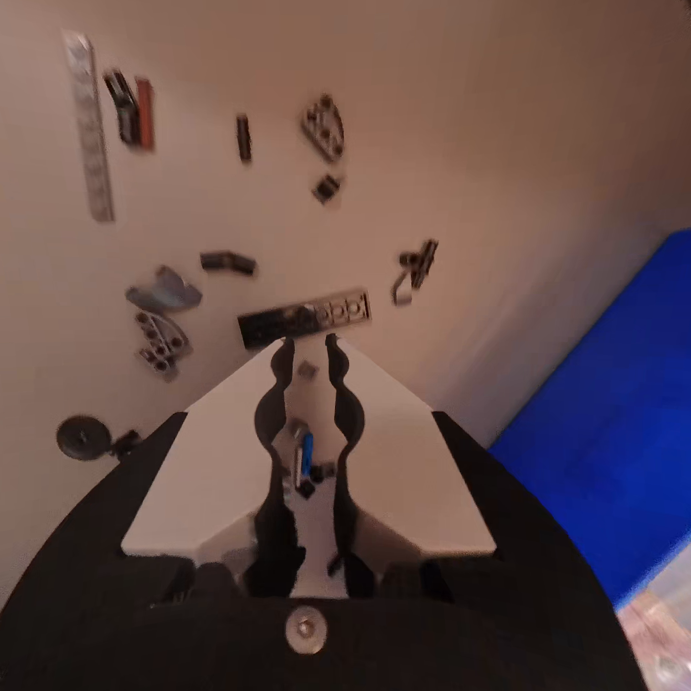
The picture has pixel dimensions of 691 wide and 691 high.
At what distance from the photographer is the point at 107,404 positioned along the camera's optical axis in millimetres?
169

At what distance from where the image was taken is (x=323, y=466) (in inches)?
7.88

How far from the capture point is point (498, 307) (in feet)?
0.675

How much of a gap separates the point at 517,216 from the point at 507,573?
17.9 centimetres

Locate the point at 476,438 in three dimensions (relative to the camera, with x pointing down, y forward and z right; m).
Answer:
(0.056, 0.221, 0.075)

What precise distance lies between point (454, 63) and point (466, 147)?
34 mm

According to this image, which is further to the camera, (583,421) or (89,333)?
(583,421)

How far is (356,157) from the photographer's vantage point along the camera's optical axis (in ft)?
0.574

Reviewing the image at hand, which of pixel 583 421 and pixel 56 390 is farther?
pixel 583 421

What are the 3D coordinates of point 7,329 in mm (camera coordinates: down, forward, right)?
(-7, 153, -153)

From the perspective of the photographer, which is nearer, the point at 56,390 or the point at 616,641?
the point at 616,641

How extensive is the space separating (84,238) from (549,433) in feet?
0.783

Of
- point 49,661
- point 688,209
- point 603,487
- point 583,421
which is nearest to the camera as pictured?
point 49,661

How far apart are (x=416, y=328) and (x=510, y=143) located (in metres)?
0.094

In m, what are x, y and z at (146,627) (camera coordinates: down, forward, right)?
(0.038, 0.044, -0.027)

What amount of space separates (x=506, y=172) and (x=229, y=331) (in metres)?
0.153

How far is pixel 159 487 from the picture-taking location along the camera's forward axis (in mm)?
68

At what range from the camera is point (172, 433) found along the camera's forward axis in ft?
0.268

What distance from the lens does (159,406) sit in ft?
0.574

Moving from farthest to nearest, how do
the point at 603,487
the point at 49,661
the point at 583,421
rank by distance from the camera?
the point at 583,421
the point at 603,487
the point at 49,661

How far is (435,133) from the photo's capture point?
0.593 feet

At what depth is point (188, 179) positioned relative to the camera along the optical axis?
16.0cm

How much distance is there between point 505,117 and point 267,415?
0.178 meters
